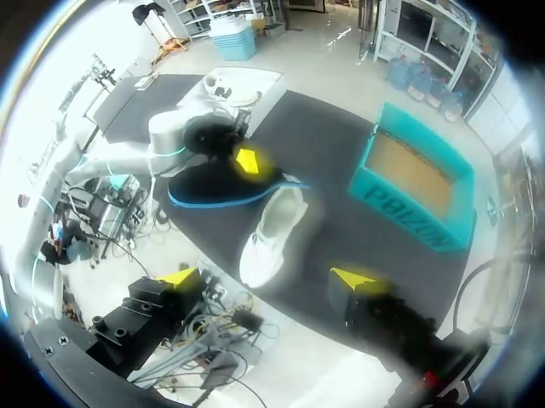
If you measured from the camera, would the insole at (220, 183) or the teal shoebox at (400, 200) be closer?
Going with the insole.
I need to know which is nearer the camera, the spot at (132, 272) or the spot at (292, 110).
The spot at (292, 110) is in front.
Looking at this photo, is the spot at (226, 184) or the spot at (200, 96) farther from where the picture was taken?
I think the spot at (200, 96).
How far into the scene is the spot at (129, 269), counting from the camera?
Close to 144.8cm.
